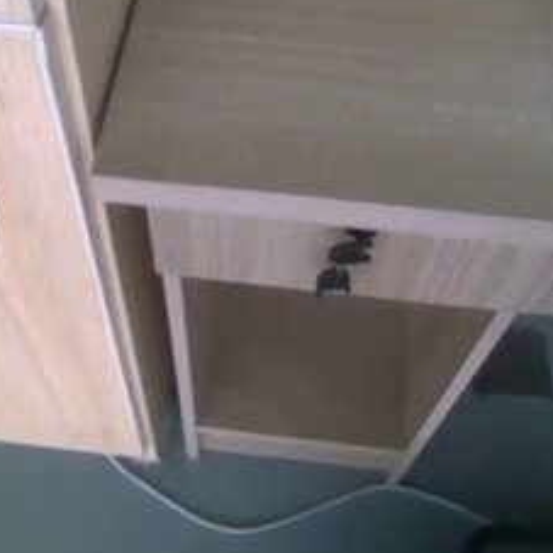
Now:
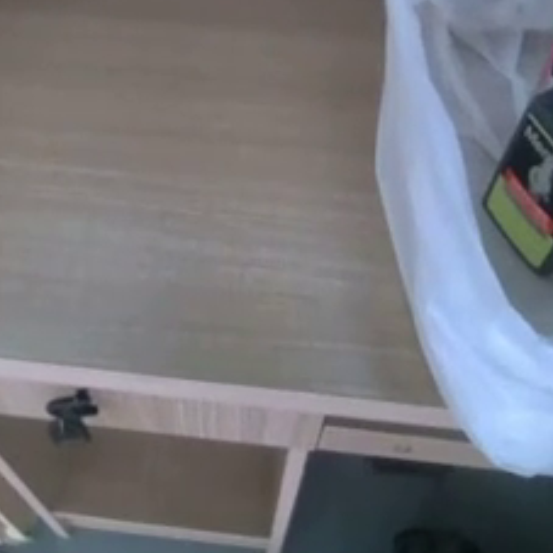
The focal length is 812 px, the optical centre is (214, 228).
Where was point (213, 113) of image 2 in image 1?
[451, 3]
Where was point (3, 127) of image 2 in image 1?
[265, 12]
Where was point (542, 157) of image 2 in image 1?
out of view
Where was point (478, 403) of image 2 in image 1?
out of view
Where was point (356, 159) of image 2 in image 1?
out of view
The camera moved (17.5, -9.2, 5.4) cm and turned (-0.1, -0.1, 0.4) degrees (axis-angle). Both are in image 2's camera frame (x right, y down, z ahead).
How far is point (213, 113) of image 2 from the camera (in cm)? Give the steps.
In image 1: (451, 3)
Lens distortion: small
Without the rotation = (451, 3) rotated by (0.1, 0.1, -0.4) degrees = (451, 0)
Shift in x = 451 − 213 = 238 px
Pixels from centre = 451 − 214 = 237 px
Depth = (focal length × move right − pixels from centre × move ahead) ÷ shift = (812 × 17.5 − 237 × 5.4) ÷ 238 = (14210 − 1279.8) ÷ 238 = 12930.2 ÷ 238 = 54.3 cm
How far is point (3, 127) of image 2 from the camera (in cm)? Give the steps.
In image 1: (265, 12)
Lens distortion: small
Without the rotation = (265, 12) rotated by (0.1, 0.1, -0.4) degrees = (265, 10)
Shift in x = 265 − 3 = 262 px
Pixels from centre = 265 − 214 = 51 px
Depth = (focal length × move right − pixels from centre × move ahead) ÷ shift = (812 × 17.5 − 51 × 5.4) ÷ 262 = (14210 − 275.4) ÷ 262 = 13934.6 ÷ 262 = 53.2 cm
